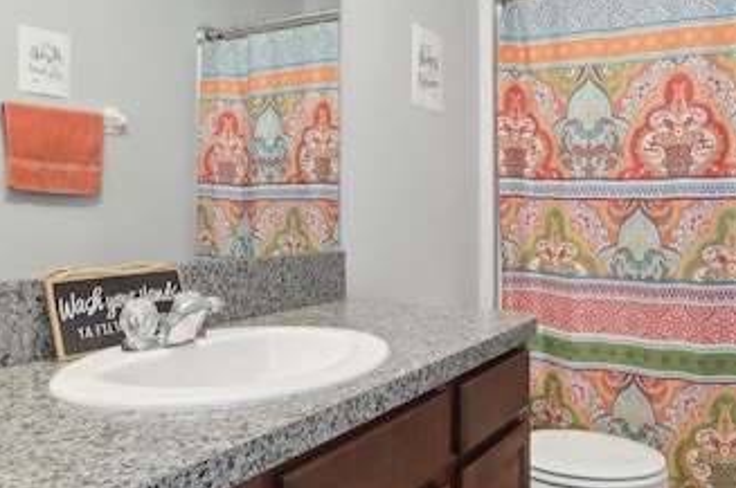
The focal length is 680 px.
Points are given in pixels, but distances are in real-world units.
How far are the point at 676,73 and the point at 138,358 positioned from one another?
1778mm

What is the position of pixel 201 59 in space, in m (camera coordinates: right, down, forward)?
(-0.32, -0.36, 1.38)

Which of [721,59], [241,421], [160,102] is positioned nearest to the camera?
[241,421]

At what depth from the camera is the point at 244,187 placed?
149 cm

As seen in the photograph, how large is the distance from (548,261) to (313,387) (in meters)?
1.61

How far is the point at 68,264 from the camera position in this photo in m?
1.15

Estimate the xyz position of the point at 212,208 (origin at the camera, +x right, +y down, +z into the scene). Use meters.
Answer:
(-0.30, -0.07, 1.42)

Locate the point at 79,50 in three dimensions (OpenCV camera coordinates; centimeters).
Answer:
(-46, -32, 117)

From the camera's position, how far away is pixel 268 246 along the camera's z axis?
60.2 inches

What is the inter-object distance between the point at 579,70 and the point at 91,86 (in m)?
1.60

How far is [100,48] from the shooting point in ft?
3.94

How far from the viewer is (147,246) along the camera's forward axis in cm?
128

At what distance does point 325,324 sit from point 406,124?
2.66ft

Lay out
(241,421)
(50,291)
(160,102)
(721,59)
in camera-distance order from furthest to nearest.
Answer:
(721,59) → (160,102) → (50,291) → (241,421)

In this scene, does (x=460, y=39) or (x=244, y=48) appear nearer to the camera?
(x=244, y=48)

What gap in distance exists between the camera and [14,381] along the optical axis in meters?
0.98

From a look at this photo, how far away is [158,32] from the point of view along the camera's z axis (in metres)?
1.30

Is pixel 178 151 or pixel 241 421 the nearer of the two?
pixel 241 421

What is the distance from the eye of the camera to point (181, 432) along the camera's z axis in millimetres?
742

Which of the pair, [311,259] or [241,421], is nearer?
[241,421]

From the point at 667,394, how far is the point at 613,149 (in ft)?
2.70

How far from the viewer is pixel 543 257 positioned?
2.33 meters

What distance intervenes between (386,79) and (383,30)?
0.13 meters
